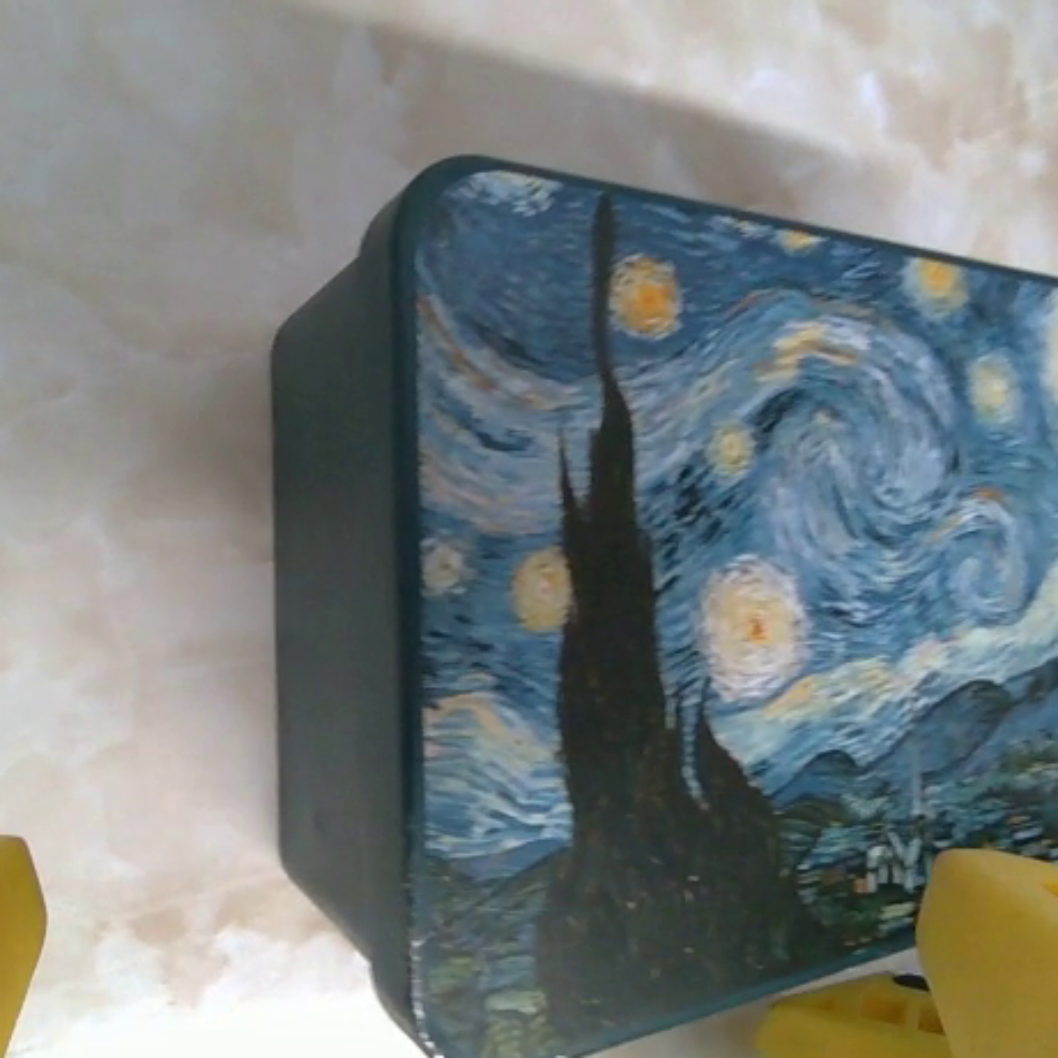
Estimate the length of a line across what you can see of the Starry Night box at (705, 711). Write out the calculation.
True span ≈ 12.6 cm
Opposite edges: (696, 203), (711, 1010)
Span in pixels = sqrt((711 - 696)^2 + (1010 - 203)^2) = 807 px
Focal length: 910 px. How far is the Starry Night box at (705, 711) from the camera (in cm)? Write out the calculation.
Depth = focal length * true span / span in pixels = 910 * 12.6 / 807 = 14.2 cm
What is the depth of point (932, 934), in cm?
9.3
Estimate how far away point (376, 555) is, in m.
0.128
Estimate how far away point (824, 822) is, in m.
0.153
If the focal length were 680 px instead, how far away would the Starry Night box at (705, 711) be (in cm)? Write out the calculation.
Depth = focal length * true span / span in pixels = 680 * 12.6 / 807 = 10.6 cm
